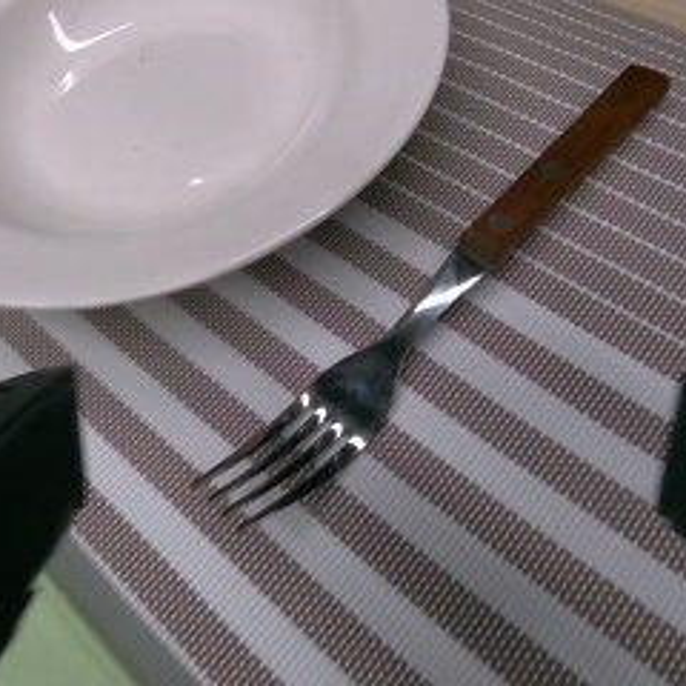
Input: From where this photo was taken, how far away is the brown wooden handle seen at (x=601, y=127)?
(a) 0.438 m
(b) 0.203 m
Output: b
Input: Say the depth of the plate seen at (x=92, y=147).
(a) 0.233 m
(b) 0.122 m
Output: a
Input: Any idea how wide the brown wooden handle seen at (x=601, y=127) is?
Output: 0.015 m
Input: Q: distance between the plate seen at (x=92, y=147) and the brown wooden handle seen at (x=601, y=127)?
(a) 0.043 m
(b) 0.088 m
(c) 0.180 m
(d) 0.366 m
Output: c
